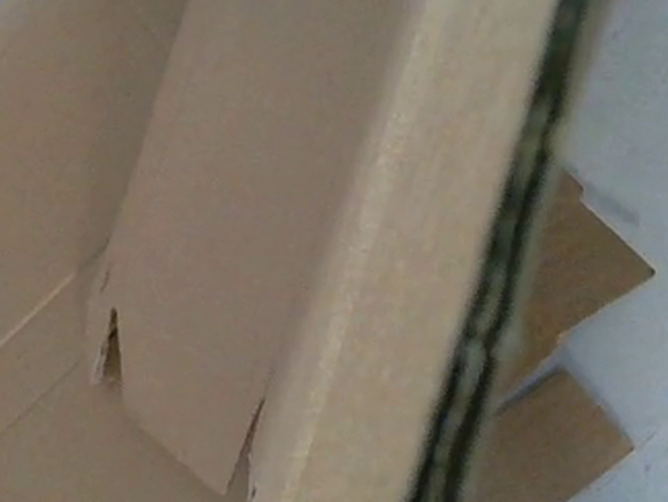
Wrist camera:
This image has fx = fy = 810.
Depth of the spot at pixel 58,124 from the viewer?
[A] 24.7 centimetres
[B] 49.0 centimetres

B

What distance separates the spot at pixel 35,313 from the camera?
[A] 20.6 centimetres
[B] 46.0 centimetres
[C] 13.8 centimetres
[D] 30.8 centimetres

B

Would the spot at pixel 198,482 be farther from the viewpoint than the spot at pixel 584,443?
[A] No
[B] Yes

B

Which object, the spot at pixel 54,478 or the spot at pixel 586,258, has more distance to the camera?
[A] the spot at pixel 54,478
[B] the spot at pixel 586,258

A

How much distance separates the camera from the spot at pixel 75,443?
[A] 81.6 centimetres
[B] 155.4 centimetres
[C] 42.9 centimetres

C

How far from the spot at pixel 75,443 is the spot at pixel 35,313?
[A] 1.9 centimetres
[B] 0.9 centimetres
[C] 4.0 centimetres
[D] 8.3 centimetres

D

